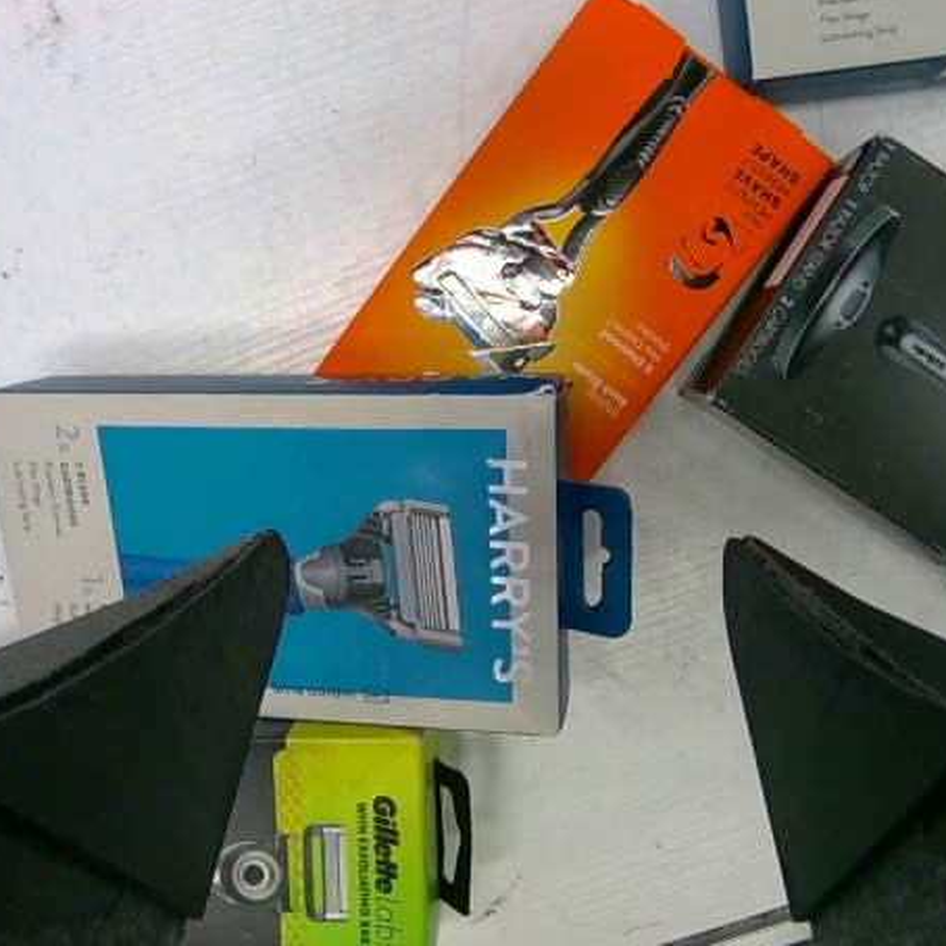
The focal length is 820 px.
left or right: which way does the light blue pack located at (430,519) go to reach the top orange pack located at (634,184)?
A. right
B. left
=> A.
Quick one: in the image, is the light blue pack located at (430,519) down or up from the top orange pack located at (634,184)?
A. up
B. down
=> B.
